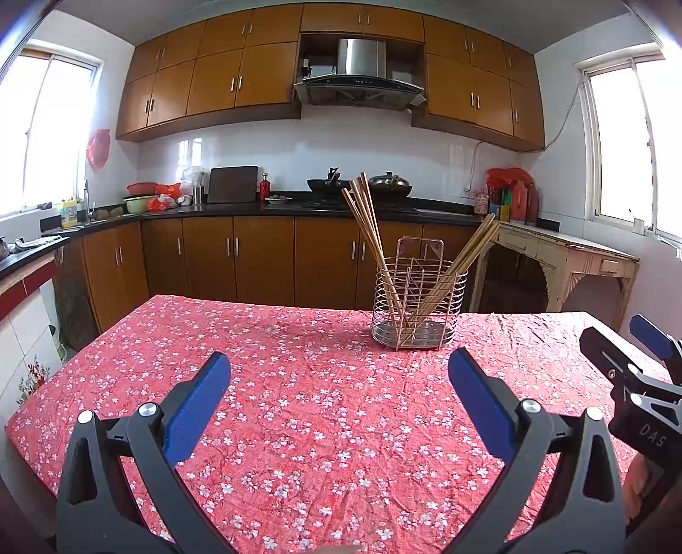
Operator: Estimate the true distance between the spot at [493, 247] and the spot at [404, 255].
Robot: 1.9 feet
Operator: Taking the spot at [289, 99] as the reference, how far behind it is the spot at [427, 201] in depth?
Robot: 1.9 feet
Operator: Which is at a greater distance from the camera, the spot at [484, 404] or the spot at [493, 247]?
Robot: the spot at [493, 247]
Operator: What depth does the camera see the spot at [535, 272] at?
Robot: 4.7 feet
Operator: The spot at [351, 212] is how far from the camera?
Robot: 4.7 feet
